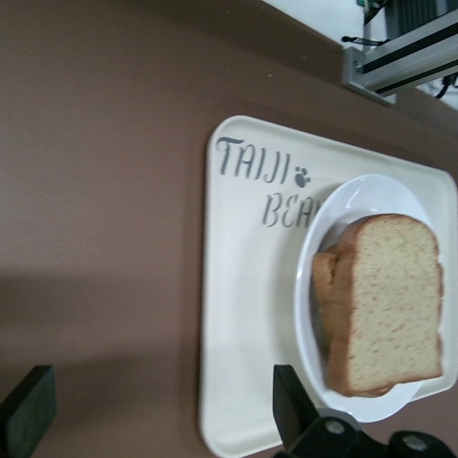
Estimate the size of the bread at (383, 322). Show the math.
True size ≈ 14.0 cm
Edge pixels: (369, 217), (392, 386)
Size in pixels = √((392 − 369)² + (386 − 217)²) = 171 px
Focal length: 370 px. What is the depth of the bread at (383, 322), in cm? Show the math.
Depth = focal length × true size / size in pixels = 370 × 14.0 / 171 = 30.3 cm
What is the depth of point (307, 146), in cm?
34.0
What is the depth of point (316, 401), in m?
0.33
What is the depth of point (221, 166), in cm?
29.2
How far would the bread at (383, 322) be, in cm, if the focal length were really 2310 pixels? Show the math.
Depth = focal length × true size / size in pixels = 2310 × 14.0 / 171 = 189.1 cm
